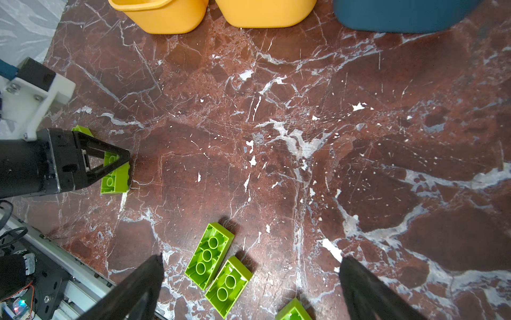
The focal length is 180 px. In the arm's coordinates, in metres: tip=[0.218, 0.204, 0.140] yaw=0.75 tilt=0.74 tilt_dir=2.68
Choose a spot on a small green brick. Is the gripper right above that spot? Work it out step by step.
Small green brick: at (295, 306)
Going straight down, the gripper lands at: (280, 230)
Offset right in the picture ≈ 0.014 m
Offset up in the picture ≈ -0.065 m
Picture right, in the arm's axes = (cos(yaw), sin(yaw)) = (cos(0.75), sin(0.75)) = (0.732, 0.682)
Picture up, in the arm's axes = (-sin(yaw), cos(yaw)) = (-0.682, 0.732)
Move = offset right × picture right + offset up × picture up = 0.014 × (0.732, 0.682) + (-0.065) × (-0.682, 0.732) = (0.055, -0.038) m
New position = tip + move = (0.218, 0.204) + (0.055, -0.038) = (0.273, 0.166) m
Length of the move = √(0.055² + (-0.038)²) = 0.067 m
Lined up (within 0.02 m)? 0.067 ≥ 0.02, so no
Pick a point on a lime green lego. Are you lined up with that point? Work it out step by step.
Lime green lego: at (235, 276)
Going straight down, the gripper lands at: (280, 230)
Offset right in the picture ≈ -0.050 m
Offset up in the picture ≈ -0.045 m
Picture right, in the arm's axes = (cos(yaw), sin(yaw)) = (cos(0.75), sin(0.75)) = (0.732, 0.682)
Picture up, in the arm's axes = (-sin(yaw), cos(yaw)) = (-0.682, 0.732)
Move = offset right × picture right + offset up × picture up = -0.050 × (0.732, 0.682) + (-0.045) × (-0.682, 0.732) = (-0.006, -0.067) m
New position = tip + move = (0.218, 0.204) + (-0.006, -0.067) = (0.212, 0.137) m
Length of the move = √((-0.006)² + (-0.067)²) = 0.067 m
Lined up (within 0.02 m)? 0.067 ≥ 0.02, so no
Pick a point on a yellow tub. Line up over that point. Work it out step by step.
Yellow tub: at (247, 14)
Going straight down, the gripper lands at: (280, 230)
Offset right in the picture ≈ -0.027 m
Offset up in the picture ≈ 0.267 m
Picture right, in the arm's axes = (cos(yaw), sin(yaw)) = (cos(0.75), sin(0.75)) = (0.732, 0.682)
Picture up, in the arm's axes = (-sin(yaw), cos(yaw)) = (-0.682, 0.732)
Move = offset right × picture right + offset up × picture up = -0.027 × (0.732, 0.682) + 0.267 × (-0.682, 0.732) = (-0.202, 0.177) m
New position = tip + move = (0.218, 0.204) + (-0.202, 0.177) = (0.016, 0.381) m
Length of the move = √((-0.202)² + 0.177²) = 0.269 m
Already lined up (within 0.02 m)? 0.269 ≥ 0.02, so no
